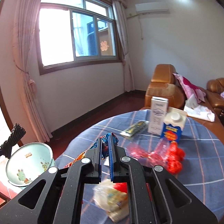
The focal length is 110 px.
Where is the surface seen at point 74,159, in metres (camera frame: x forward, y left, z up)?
(0.270, 0.107, -0.138)

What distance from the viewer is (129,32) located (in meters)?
2.10

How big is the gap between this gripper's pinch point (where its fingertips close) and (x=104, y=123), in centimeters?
31.4

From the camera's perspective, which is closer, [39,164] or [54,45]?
[39,164]

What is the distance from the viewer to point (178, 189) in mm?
43

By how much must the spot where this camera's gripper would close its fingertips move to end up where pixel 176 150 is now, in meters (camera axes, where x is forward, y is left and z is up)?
(0.099, -0.181, -0.061)

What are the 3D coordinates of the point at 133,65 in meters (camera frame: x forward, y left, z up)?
(2.435, -0.538, 1.138)

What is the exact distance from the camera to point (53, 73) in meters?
1.08

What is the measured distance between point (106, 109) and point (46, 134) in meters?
1.25

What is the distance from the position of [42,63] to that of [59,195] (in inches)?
51.35

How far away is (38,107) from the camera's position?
0.92 meters

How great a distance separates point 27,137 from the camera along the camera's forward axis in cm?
92.3

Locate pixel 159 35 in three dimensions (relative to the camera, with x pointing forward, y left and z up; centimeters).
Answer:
(177.9, -113.6, 174.5)

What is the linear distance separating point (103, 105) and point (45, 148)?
170.2 centimetres

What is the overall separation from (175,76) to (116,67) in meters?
1.32

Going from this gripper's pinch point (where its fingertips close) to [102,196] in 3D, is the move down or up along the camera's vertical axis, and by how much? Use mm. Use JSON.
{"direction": "down", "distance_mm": 100}

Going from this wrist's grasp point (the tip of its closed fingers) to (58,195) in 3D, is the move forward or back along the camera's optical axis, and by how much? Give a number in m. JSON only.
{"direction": "back", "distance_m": 0.080}

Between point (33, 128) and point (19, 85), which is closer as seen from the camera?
point (19, 85)

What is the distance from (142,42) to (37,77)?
7.613 feet

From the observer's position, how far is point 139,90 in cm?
263.5

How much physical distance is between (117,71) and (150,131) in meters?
2.08

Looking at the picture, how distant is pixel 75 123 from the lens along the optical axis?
1550 mm

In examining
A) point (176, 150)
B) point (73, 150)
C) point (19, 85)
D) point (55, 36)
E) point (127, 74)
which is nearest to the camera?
point (176, 150)

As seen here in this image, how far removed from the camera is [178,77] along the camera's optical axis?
44.31 inches

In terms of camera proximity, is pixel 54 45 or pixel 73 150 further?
pixel 54 45

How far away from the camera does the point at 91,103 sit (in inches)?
69.45

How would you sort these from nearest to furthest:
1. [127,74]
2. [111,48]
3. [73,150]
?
1. [73,150]
2. [111,48]
3. [127,74]
